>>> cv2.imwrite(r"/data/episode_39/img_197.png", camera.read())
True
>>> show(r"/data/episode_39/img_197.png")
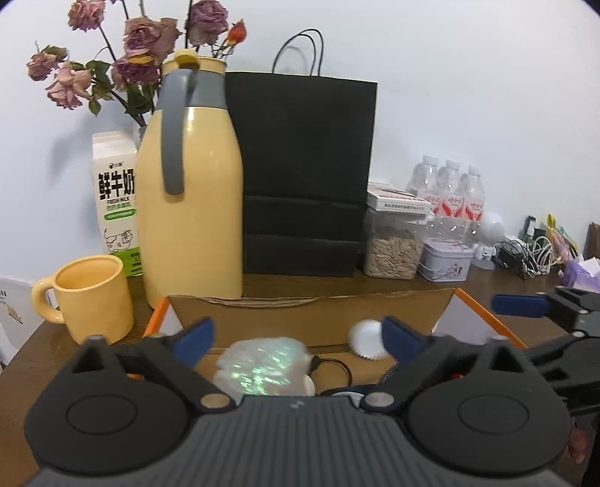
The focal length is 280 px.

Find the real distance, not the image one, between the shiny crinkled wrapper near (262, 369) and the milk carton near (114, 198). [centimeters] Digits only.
35.4
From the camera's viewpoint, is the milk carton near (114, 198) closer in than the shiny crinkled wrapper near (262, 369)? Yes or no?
no
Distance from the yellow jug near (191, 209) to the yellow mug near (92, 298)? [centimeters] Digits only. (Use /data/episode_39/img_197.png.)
14.5
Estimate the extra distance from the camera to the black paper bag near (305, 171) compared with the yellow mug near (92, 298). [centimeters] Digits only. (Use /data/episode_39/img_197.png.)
19.3
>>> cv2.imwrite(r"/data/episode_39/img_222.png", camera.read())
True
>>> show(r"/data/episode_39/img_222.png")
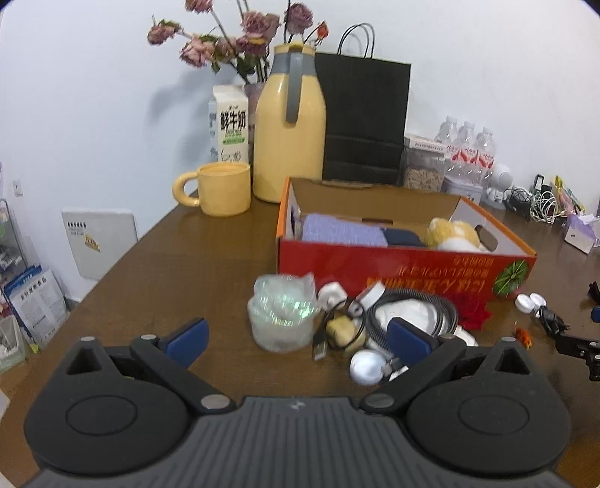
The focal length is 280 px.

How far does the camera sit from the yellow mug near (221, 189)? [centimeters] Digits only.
44.9
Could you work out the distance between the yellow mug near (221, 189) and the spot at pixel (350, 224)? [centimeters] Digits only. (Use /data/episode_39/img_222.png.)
23.1
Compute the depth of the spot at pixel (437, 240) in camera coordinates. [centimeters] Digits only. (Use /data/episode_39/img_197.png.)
51.9
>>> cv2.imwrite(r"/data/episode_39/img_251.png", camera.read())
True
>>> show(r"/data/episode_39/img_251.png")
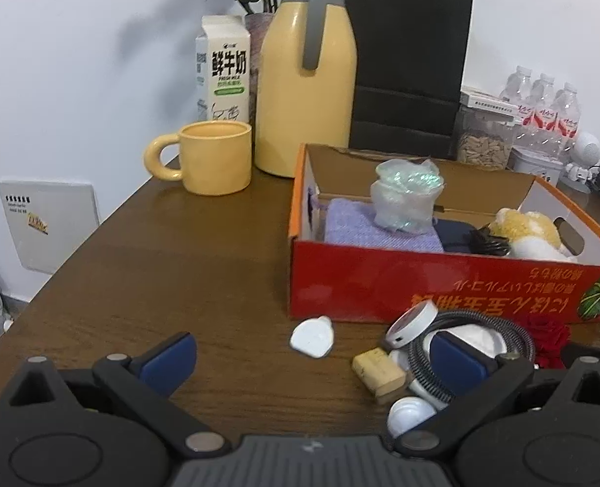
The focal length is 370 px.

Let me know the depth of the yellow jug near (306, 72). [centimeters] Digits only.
43.5
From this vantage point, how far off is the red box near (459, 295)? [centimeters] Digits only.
25.3
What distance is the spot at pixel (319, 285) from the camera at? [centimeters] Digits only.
25.2
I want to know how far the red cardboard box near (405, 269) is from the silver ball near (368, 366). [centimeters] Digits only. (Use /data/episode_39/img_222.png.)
10.9
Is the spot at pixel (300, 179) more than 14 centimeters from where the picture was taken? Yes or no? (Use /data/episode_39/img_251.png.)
yes
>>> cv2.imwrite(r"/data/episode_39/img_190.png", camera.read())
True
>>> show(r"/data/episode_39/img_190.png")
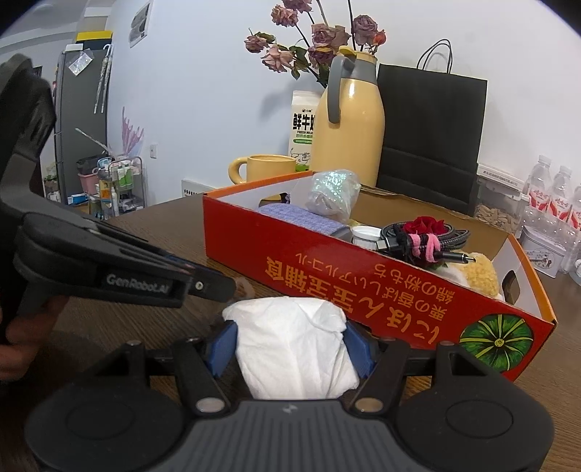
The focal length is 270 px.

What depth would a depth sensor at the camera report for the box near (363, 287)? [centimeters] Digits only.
19.2
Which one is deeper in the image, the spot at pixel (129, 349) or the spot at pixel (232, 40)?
spot at pixel (232, 40)
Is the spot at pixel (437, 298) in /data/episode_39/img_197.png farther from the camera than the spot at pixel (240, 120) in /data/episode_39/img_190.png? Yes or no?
no
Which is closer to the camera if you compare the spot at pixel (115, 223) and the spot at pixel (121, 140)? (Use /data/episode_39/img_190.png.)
spot at pixel (115, 223)
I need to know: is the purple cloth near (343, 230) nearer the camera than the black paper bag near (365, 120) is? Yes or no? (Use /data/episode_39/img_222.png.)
yes
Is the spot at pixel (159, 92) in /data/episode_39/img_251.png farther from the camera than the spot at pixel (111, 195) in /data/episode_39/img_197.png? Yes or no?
yes
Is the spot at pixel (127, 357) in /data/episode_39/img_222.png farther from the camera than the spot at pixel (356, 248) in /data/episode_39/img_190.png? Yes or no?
no
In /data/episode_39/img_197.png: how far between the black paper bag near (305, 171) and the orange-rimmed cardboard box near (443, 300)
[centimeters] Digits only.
27.2
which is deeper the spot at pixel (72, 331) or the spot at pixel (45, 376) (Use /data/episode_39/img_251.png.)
spot at pixel (72, 331)
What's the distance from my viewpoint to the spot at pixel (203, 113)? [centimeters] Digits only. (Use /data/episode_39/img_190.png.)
102.1
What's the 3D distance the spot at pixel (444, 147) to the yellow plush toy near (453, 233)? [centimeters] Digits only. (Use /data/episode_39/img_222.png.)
32.3
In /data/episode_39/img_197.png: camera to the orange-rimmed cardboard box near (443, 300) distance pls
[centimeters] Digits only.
30.4
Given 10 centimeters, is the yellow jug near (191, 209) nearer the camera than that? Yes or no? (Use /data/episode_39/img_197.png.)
no
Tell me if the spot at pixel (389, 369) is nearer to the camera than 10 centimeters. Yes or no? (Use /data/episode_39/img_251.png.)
no
